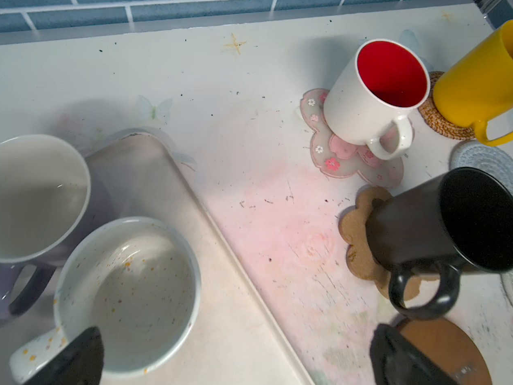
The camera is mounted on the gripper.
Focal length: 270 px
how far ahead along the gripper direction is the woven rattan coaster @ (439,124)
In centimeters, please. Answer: 30.3 cm from the fingertips.
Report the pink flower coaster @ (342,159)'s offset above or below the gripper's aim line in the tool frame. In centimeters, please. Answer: The gripper's vertical error to the pink flower coaster @ (342,159), expressed in its own frame, is 5.2 cm down.
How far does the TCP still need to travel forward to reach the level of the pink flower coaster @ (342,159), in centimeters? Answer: Looks like 24.7 cm.
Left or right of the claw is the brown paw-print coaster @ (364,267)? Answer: I'd say right.
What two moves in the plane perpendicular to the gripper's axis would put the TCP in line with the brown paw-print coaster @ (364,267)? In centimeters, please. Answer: Move the gripper 13.7 cm right and 13.1 cm down.
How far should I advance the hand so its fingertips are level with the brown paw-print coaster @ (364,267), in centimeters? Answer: Approximately 15.8 cm.
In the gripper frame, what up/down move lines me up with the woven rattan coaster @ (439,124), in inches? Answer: The up/down move of the end effector in its own frame that lines it up with the woven rattan coaster @ (439,124) is 1.1 in down.
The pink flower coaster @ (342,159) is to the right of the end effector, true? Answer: Yes
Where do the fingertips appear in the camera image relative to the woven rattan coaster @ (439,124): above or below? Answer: In the camera image, the fingertips are below the woven rattan coaster @ (439,124).
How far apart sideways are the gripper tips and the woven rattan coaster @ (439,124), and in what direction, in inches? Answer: Maybe 11.1 in right.
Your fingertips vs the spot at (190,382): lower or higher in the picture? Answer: In the picture, the fingertips appear higher than the spot at (190,382).
